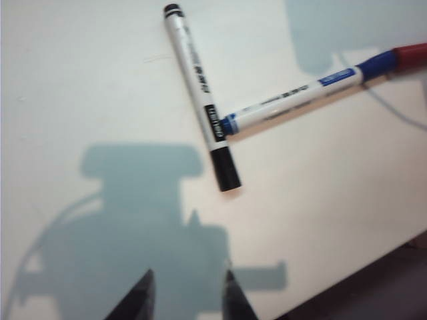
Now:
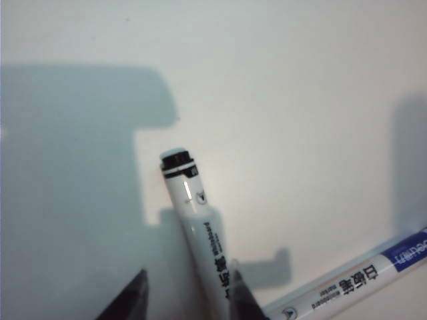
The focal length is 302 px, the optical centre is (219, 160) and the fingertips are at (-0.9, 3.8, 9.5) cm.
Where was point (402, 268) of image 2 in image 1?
[326, 84]
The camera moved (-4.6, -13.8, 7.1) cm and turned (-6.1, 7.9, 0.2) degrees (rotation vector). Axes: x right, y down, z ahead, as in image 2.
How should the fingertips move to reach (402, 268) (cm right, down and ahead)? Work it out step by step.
Match in image 1: (326, 84)
Lens distortion: small
Corrected for the turn = (326, 84) rotated by (6.1, -7.9, -0.2) degrees = (283, 52)
Shift in y = 52 − 268 = -216 px
Pixels from centre = 52 − 160 = -108 px
Depth = (focal length × move down − pixels from centre × move ahead) / shift = (302 × (-13.8) − (-108) × 7.1) / (-216) = (-4167.6 − (-766.8)) / (-216) = -3400.8 / (-216) = 15.7 cm
Right of the camera = (x − centre x) × depth / focal length = (402 − 219) × 15.7 / 302 = 9.5 cm
Down from the camera = (y − centre y) × depth / focal length = (268 − 160) × 15.7 / 302 = 5.6 cm
Offset = (right, down, depth) − fingertips = (9.5, 5.6, 15.7) − (-0.9, 3.8, 9.5) = (10.4, 1.8, 6.2) cm
Between the fingers? no
